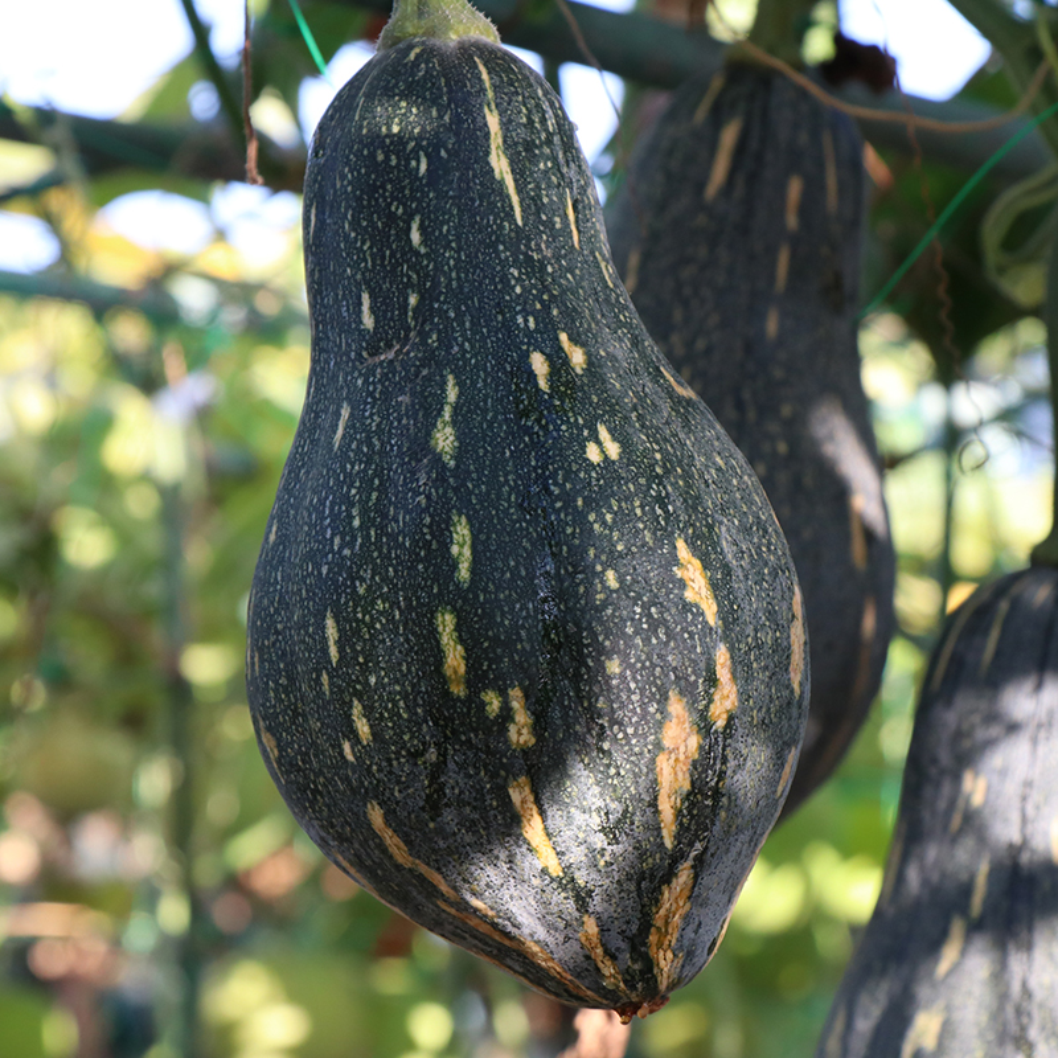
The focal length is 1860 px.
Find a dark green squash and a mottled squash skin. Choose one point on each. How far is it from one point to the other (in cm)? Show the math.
Dark green squash: at (776, 344), depth ≈ 62.5 cm
Mottled squash skin: at (512, 561), depth ≈ 44.6 cm
Gap in the image plane ≈ 11.1 cm
Depth gap = 62.5 − 44.6 = 17.9 cm
Total distance = √(gap in the image plane² + depth gap²) = √(11.1² + 17.9²) = 21.1 cm
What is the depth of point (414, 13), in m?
0.49
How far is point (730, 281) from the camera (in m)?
0.63
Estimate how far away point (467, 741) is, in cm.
44.6
